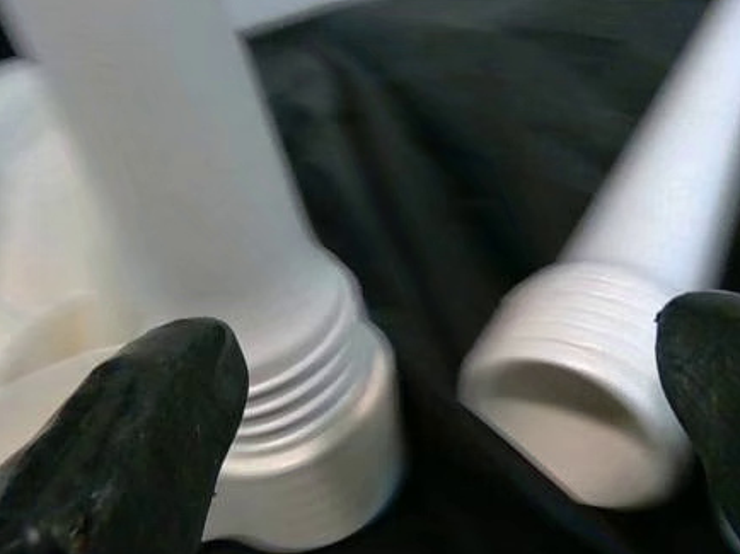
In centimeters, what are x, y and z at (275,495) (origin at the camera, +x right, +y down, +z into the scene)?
(-2.0, 4.6, 14.7)

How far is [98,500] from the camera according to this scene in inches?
2.50

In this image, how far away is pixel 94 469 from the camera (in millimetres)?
65

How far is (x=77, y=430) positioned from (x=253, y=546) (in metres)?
0.097

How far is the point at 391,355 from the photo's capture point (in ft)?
0.562

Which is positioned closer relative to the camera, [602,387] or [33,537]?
[33,537]

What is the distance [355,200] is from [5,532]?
0.694ft

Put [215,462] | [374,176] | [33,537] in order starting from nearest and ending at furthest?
1. [33,537]
2. [215,462]
3. [374,176]

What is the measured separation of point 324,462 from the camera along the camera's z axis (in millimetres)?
147

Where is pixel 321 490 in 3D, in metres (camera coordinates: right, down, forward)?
(-0.010, 0.045, 0.149)

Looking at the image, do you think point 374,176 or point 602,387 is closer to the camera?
point 602,387

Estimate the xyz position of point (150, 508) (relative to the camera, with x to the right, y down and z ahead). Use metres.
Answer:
(-0.022, 0.023, 0.071)

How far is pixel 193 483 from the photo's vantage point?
3.25 inches

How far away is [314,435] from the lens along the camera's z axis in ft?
0.481

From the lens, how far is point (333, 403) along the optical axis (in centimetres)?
14.9

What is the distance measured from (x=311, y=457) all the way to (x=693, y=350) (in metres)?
0.083

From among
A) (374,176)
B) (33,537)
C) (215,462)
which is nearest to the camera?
(33,537)

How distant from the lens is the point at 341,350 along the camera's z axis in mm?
154

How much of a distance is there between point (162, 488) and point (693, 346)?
68 millimetres

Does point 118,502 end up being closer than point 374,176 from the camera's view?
Yes

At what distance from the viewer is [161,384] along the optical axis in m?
0.078
